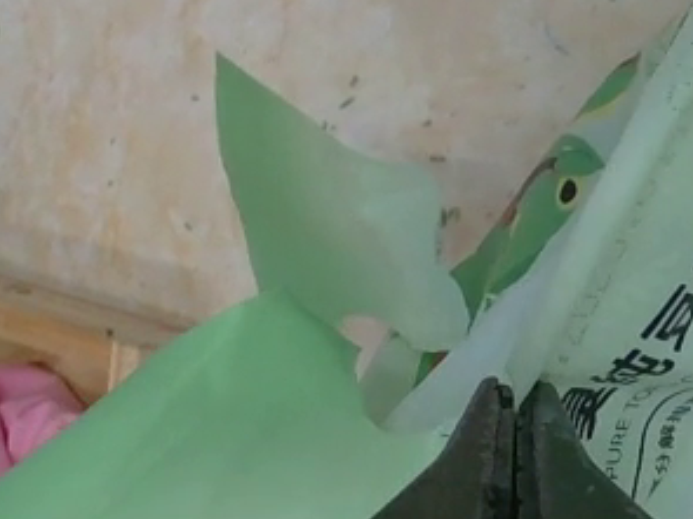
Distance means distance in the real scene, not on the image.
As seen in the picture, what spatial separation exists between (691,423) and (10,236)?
0.44 metres

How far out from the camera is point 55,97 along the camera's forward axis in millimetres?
512

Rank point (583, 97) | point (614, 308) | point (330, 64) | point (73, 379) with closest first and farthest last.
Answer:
point (614, 308)
point (583, 97)
point (330, 64)
point (73, 379)

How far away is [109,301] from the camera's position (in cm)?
49.2

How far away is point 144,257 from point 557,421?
380 millimetres

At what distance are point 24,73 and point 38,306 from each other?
0.14 m

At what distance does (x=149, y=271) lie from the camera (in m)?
0.48

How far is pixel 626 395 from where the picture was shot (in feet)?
0.49

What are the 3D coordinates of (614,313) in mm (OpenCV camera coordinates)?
(41, 8, 138)

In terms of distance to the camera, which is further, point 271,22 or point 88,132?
point 88,132

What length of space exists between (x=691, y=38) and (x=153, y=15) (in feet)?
1.26

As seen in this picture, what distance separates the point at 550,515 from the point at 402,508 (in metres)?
0.01

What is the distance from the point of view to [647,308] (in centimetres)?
14.0

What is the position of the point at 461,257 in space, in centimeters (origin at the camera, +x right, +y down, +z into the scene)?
(4.8, -0.1, 38.1)

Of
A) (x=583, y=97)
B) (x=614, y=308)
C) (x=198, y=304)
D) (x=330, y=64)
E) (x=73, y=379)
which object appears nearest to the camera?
(x=614, y=308)

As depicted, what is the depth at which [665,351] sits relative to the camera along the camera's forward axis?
0.15 m

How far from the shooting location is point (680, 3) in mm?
330

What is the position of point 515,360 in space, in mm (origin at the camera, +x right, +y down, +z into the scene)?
(26, 16, 140)

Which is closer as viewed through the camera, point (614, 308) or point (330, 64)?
point (614, 308)

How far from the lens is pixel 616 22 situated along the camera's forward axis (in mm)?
344

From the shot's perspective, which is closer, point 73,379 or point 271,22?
point 271,22

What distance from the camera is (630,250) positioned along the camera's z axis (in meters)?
0.13

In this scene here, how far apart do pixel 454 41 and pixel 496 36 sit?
0.063 ft
